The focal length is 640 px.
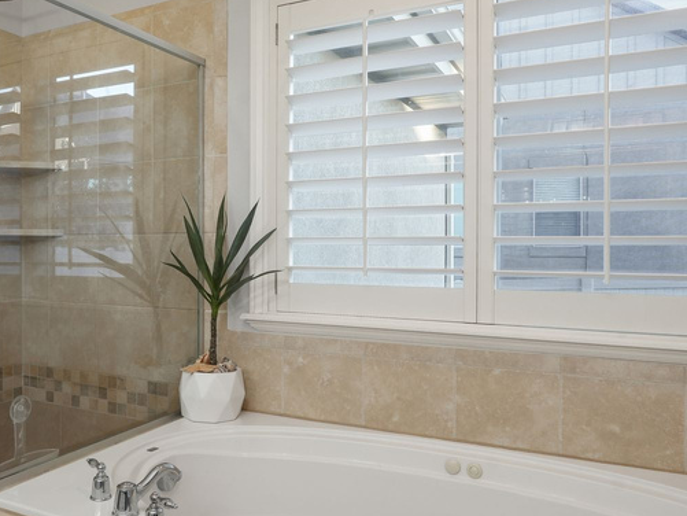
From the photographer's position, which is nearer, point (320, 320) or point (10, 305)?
point (10, 305)

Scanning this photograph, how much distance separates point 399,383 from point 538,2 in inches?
46.8

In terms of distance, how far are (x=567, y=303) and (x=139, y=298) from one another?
4.24ft

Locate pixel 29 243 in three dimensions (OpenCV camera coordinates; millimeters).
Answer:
(-833, -39, 1583)

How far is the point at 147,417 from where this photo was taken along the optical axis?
2.04 metres

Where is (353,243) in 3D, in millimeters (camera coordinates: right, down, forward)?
(19, -47, 2120)

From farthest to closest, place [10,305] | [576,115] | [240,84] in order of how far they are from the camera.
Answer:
[240,84] → [576,115] → [10,305]

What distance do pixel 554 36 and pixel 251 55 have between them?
977 millimetres

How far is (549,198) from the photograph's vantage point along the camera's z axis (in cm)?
190

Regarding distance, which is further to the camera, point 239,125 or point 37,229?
point 239,125

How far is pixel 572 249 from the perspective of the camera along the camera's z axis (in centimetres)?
189

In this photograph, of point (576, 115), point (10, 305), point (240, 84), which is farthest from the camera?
point (240, 84)

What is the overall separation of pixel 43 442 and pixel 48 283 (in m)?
0.43

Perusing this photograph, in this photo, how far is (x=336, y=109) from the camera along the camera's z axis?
2.17 m

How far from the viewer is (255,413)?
224 centimetres

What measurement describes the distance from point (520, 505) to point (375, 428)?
503 mm

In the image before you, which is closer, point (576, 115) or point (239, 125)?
point (576, 115)

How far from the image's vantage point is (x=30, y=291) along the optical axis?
160 cm

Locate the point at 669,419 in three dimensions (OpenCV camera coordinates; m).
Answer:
(0.83, 0.42, 1.81)

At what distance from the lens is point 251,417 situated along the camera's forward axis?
218 centimetres

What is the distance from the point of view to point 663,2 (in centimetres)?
183

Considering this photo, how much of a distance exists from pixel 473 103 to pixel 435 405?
0.92 m

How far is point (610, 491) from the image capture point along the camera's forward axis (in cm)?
171
